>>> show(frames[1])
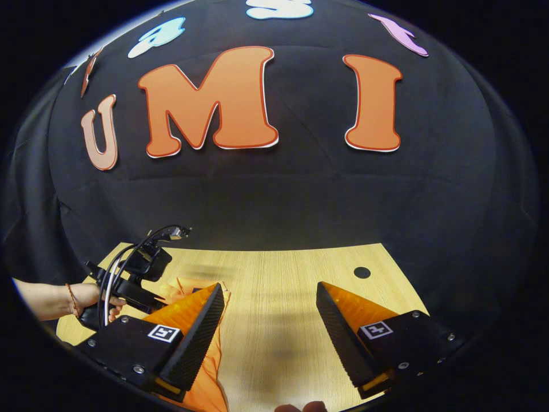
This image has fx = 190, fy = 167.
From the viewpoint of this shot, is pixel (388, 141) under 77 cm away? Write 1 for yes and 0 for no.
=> 1
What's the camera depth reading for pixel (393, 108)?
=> Around 30.4 cm.
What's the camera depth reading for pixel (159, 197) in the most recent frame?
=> Around 49.2 cm.
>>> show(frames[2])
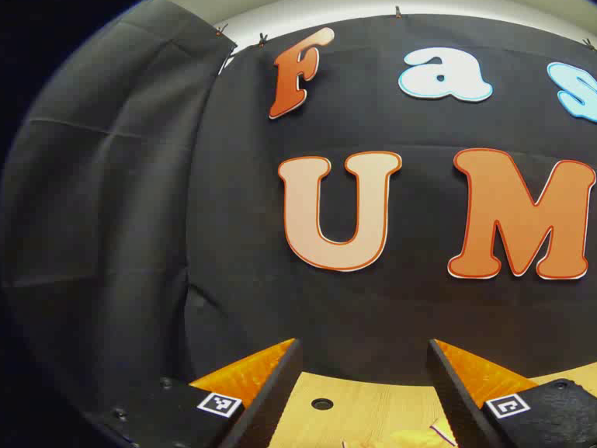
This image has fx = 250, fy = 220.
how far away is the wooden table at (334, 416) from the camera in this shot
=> Around 42.6 cm.
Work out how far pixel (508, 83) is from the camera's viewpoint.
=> Around 34.6 cm.
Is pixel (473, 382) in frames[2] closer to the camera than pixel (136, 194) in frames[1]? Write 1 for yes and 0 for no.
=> 1
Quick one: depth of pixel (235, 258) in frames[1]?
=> Around 57.2 cm.
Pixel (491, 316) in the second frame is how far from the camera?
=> Around 40.2 cm.
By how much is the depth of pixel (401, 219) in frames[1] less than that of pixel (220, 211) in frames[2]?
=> 22.1 cm.
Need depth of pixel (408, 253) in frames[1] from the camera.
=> Around 51.3 cm.
